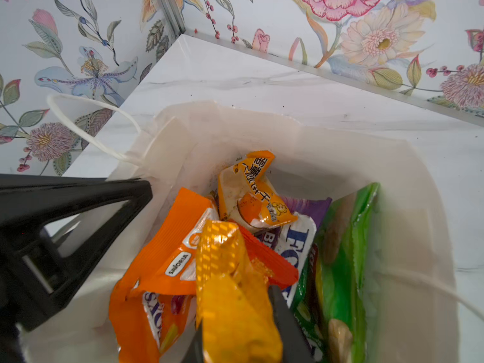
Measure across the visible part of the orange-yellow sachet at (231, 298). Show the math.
Real size ≈ 2.5 cm
Endpoints: (196, 299), (269, 298)
Size in pixels = √((269 - 196)² + (299 - 298)²) = 73 px
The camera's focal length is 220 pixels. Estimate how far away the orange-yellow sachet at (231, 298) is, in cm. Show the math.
Depth = focal length × real size / size in pixels = 220 × 2.5 / 73 = 7.5 cm
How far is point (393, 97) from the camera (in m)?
0.463
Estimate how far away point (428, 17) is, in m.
0.368
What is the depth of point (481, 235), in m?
0.339
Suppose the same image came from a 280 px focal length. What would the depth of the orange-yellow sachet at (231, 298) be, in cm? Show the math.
Depth = focal length × real size / size in pixels = 280 × 2.5 / 73 = 9.6 cm
